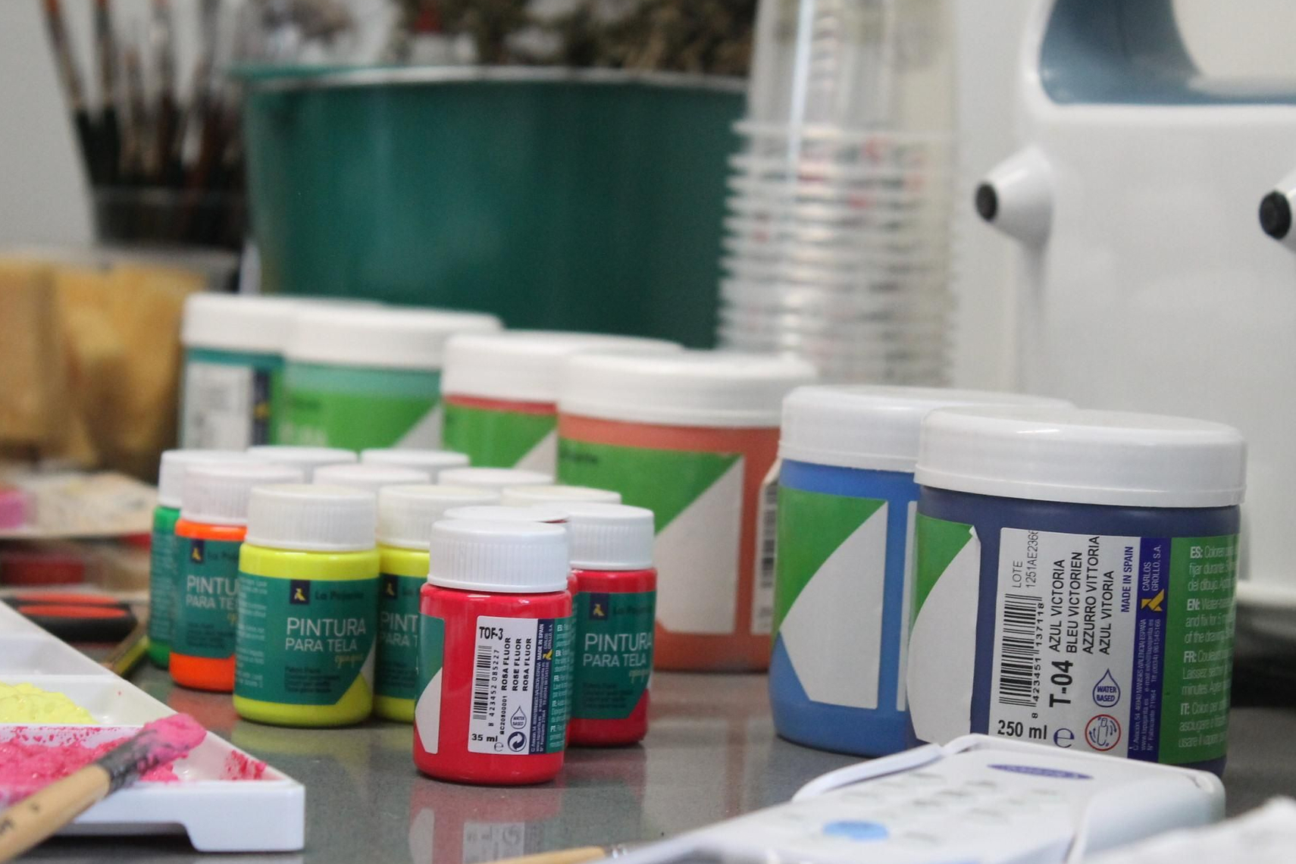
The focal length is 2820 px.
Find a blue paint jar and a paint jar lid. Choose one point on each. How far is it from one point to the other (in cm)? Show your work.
Blue paint jar: pixel (849, 559), depth ≈ 75.7 cm
Paint jar lid: pixel (1084, 458), depth ≈ 68.1 cm
Difference across the image ≈ 5.6 cm
Depth difference = 75.7 − 68.1 = 7.6 cm
Straight-line distance = √(difference across the image² + depth difference²) = √(5.6² + 7.6²) = 9.4 cm
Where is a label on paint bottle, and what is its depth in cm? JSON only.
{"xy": [1116, 641], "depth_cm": 68.5}
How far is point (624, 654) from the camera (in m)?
0.762
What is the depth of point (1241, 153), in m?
0.793
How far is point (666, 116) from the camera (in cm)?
110.2
